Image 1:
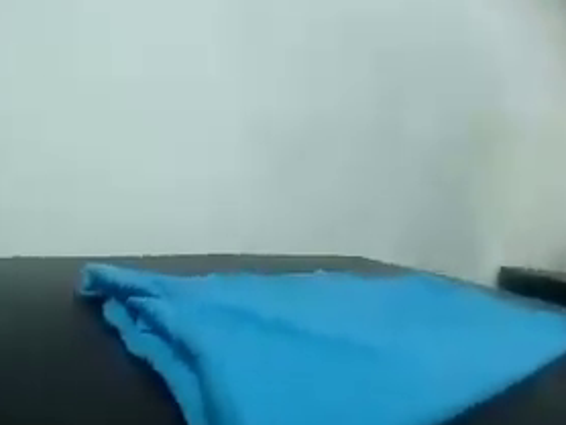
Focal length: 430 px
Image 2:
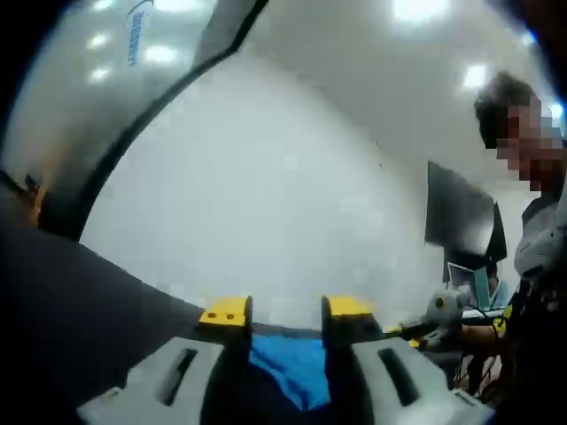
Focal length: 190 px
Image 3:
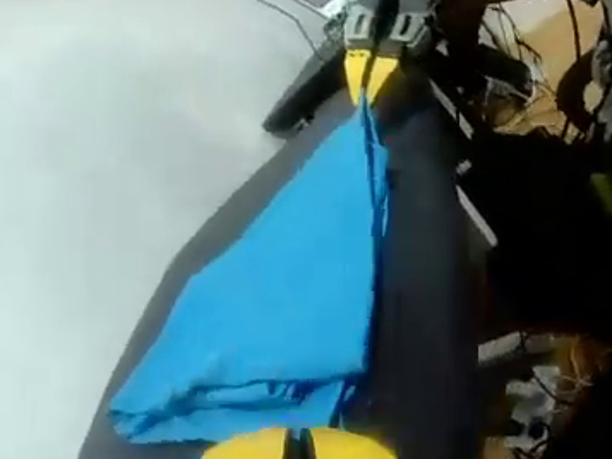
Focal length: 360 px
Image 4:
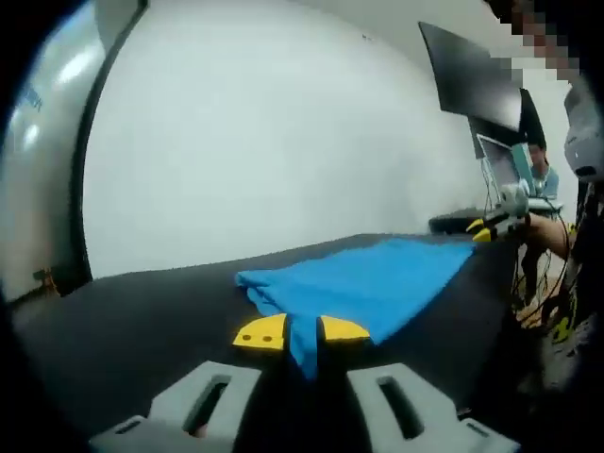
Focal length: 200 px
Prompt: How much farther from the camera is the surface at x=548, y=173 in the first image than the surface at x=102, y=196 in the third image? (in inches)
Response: 30 inches.

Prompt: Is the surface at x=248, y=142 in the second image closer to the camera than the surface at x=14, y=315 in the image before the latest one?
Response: Nope.

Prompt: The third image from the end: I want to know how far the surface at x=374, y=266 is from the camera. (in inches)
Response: 47 inches.

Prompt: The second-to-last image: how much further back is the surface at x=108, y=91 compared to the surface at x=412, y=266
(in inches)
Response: 30 inches.

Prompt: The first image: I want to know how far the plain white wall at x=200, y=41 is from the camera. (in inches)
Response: 29 inches.

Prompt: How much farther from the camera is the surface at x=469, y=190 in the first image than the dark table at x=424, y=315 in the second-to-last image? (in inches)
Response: 42 inches.

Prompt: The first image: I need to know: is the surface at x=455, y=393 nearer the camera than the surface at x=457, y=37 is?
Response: Yep.

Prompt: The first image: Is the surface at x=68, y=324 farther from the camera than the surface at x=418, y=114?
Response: Nope.

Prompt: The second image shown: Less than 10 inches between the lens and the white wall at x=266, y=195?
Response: Nope.

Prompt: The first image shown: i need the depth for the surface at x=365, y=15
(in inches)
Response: 37 inches.

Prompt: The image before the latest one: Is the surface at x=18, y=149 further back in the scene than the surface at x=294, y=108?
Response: Nope.

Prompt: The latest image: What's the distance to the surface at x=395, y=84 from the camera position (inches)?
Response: 45 inches.

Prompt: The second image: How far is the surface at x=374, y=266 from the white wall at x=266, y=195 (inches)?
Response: 36 inches.

